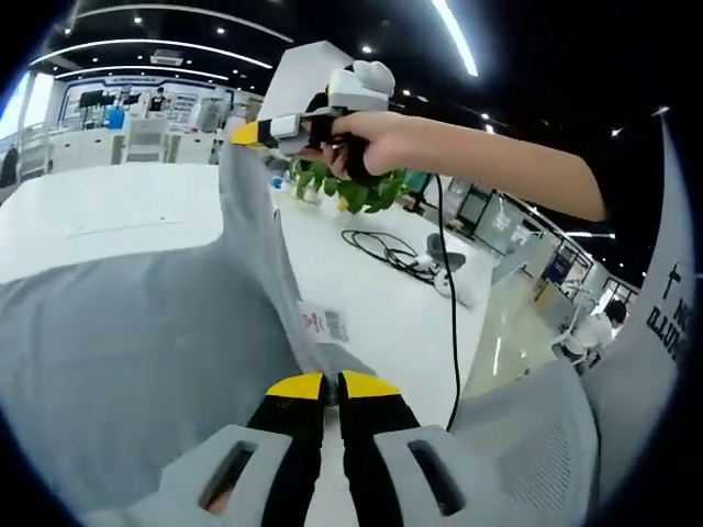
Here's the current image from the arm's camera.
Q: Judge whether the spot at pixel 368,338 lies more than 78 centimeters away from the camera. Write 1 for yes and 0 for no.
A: 0
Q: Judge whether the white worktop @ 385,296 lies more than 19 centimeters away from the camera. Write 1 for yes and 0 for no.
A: 1
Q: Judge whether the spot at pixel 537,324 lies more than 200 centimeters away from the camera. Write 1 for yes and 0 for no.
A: 1
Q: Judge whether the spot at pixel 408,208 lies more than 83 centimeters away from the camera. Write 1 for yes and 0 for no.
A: 1
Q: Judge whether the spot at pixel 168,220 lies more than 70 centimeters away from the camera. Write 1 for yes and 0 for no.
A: 0
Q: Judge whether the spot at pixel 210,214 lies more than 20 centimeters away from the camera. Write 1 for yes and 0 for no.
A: 1
